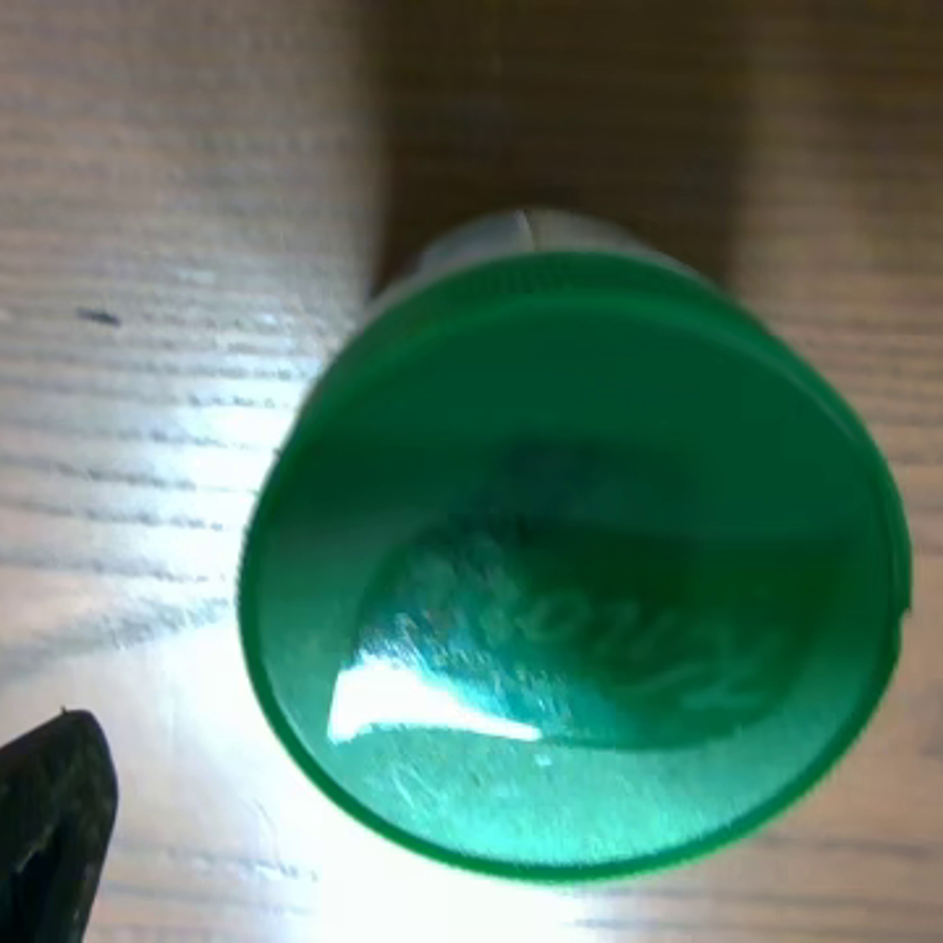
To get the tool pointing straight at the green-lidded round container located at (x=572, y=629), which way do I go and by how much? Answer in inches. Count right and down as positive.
+0.2, -0.8

